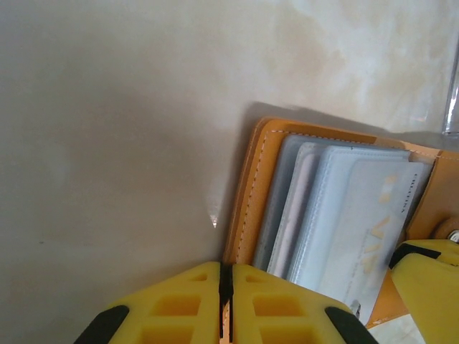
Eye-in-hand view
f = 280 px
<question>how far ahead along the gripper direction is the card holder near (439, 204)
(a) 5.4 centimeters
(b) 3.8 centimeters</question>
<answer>(a) 5.4 centimeters</answer>
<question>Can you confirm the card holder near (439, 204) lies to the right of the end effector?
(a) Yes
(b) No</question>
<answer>(a) Yes</answer>
